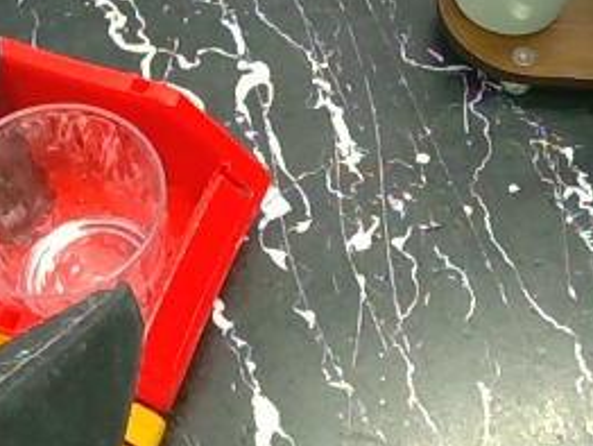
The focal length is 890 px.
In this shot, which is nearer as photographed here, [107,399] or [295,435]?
[107,399]

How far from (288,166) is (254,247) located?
0.155 ft

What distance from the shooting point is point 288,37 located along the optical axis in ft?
1.598

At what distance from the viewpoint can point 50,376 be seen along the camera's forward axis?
0.374 ft

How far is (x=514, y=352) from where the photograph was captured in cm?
40.9

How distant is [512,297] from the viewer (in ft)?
1.376

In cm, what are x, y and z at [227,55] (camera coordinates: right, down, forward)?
(-3.7, -9.1, 48.4)

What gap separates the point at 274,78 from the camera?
477 mm

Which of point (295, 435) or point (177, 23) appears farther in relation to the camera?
point (177, 23)

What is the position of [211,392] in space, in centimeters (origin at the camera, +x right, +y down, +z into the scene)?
(-3.8, 7.7, 40.8)

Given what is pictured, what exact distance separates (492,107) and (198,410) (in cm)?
21.5

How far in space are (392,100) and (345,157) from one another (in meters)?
0.042

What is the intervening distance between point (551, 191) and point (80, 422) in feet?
1.171

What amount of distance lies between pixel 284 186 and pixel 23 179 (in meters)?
0.125

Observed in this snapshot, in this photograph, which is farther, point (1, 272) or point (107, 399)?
point (1, 272)

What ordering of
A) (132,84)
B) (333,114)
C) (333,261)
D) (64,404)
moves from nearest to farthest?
1. (64,404)
2. (132,84)
3. (333,261)
4. (333,114)

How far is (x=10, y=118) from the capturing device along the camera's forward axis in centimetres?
35.9

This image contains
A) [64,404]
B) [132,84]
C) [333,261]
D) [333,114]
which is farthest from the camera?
[333,114]

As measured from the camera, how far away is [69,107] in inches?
14.21

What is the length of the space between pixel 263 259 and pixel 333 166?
0.200 ft

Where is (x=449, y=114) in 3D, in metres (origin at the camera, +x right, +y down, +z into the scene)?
(0.081, -0.057, 0.462)

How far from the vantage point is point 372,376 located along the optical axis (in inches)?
16.05

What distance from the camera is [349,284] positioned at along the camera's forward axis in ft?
1.399
